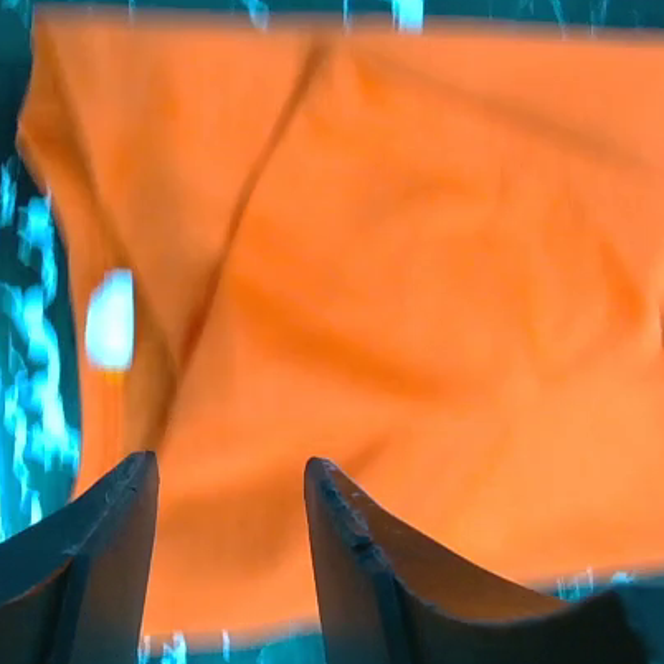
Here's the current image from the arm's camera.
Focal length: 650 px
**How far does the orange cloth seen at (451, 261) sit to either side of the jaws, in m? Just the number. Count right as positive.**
0.08

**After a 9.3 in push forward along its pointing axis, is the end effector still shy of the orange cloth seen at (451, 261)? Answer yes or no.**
no

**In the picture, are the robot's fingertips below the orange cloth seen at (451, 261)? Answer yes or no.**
yes

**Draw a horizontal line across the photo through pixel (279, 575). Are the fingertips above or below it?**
above

